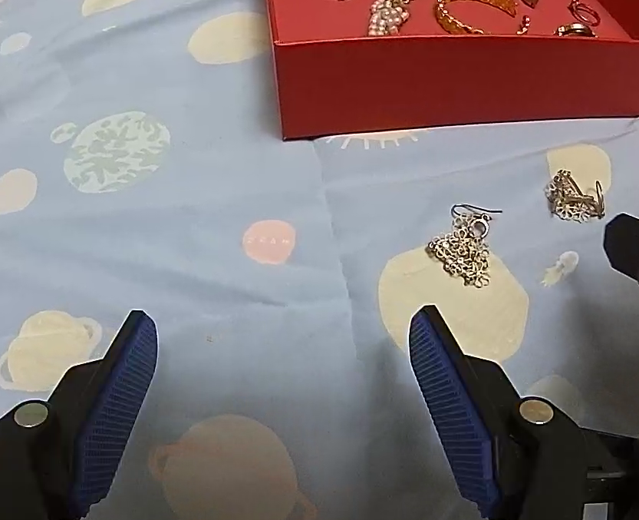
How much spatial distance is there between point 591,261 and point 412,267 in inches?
2.89

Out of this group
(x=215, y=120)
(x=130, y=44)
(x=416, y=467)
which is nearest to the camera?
(x=416, y=467)

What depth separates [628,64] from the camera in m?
0.17

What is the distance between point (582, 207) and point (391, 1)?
14.9cm

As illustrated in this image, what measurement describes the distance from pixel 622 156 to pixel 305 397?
179 millimetres

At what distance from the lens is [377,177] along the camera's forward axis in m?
0.18

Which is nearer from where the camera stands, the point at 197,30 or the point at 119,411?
the point at 119,411

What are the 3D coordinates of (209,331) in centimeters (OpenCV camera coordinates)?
(-3.6, 2.4, 15.4)

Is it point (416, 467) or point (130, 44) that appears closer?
point (416, 467)

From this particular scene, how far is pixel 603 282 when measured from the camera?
160 millimetres

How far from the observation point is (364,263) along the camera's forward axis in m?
0.17

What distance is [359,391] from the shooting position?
14.5 centimetres

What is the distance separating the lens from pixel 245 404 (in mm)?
143

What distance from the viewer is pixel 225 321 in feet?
0.51

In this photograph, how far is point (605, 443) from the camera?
0.07 metres

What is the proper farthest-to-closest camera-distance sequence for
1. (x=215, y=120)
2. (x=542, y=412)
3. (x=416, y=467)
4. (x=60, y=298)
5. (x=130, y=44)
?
(x=130, y=44) > (x=215, y=120) > (x=60, y=298) > (x=416, y=467) > (x=542, y=412)

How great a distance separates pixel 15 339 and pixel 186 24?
0.632 feet

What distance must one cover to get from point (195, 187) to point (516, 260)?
0.13 metres

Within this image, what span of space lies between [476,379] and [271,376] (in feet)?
0.24

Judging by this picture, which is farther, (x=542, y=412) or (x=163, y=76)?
(x=163, y=76)

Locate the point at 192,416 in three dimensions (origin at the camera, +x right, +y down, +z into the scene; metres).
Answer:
(-0.039, 0.050, 0.140)

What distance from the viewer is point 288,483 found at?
13.0 centimetres

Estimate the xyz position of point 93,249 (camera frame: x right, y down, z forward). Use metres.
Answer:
(-0.087, -0.002, 0.170)
